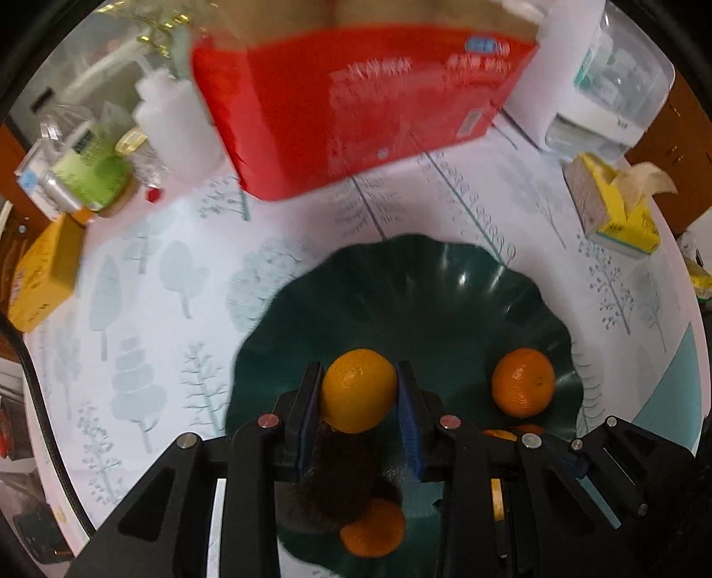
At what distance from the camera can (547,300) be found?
191 millimetres

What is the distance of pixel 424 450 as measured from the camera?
70 mm

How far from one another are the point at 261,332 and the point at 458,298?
0.132 metres

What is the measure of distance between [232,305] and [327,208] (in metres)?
0.108

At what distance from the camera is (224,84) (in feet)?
0.312

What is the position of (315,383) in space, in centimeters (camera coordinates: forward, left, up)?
(10.2, 1.5, -3.2)

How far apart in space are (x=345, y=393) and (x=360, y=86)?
165 mm

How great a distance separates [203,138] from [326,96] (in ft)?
0.510

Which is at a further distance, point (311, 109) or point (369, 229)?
point (369, 229)

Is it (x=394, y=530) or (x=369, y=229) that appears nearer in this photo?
(x=394, y=530)

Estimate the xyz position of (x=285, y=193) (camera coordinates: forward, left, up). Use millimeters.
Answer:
(207, 56, 88)

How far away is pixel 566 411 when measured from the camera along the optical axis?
5.62 inches

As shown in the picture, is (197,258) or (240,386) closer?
(240,386)

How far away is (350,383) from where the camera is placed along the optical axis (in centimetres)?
10.1

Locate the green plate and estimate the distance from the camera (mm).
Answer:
[427,294], 182 mm

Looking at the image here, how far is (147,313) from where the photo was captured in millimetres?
186

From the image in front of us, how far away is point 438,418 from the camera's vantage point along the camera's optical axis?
81mm

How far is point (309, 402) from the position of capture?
90mm
